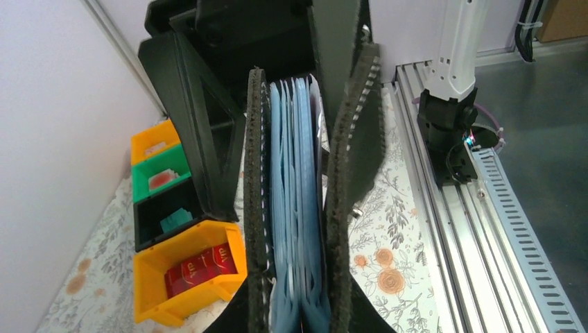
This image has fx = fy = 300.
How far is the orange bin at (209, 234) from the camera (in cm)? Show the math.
Actual size ≈ 13.0 cm
Opposite edges: (169, 238), (203, 307)
Size in the image = √((203 − 169)² + (307 − 238)²) = 77 px
Distance = focal length × actual size ÷ size in the image = 300 × 13.0 ÷ 77 = 50.6 cm
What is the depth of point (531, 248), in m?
0.448
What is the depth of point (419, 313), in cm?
43.0
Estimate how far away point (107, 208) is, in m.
0.725
